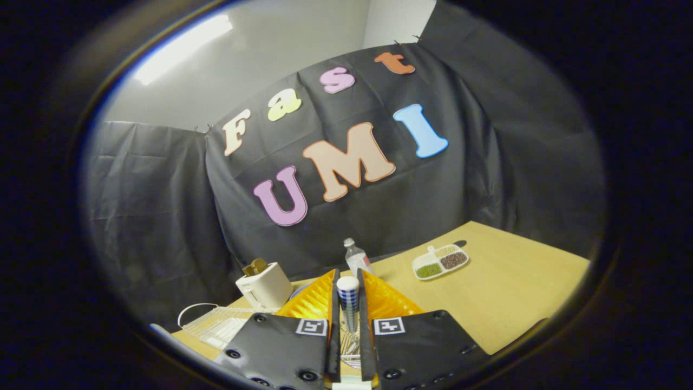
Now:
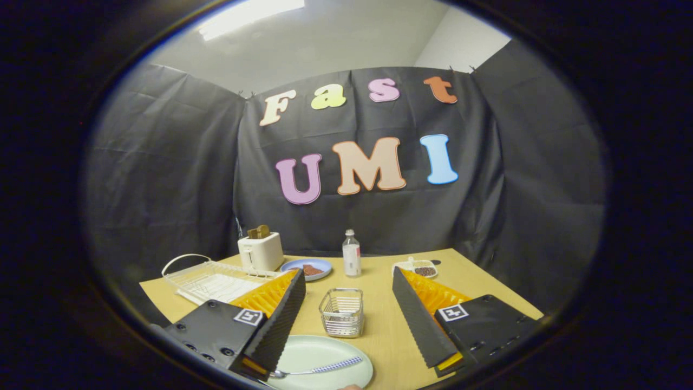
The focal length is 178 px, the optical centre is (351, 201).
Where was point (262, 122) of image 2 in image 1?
[226, 152]
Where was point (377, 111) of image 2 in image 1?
[337, 102]
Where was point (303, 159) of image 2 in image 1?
[278, 176]
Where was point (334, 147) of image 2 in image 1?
[305, 153]
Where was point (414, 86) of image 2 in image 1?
[367, 67]
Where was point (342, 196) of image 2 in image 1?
[332, 203]
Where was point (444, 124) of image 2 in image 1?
[412, 93]
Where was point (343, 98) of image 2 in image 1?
[298, 101]
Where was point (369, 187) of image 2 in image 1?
[357, 184]
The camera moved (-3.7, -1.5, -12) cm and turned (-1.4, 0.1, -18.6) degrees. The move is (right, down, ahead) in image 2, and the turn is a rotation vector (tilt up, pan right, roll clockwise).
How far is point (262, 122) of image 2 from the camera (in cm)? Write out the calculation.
Match in image 1: (226, 152)
Lens distortion: too large to triangulate
Depth ≈ 110.6 cm
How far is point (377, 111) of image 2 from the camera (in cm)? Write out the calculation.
Match in image 1: (337, 102)
Lens distortion: too large to triangulate
Depth ≈ 94.7 cm
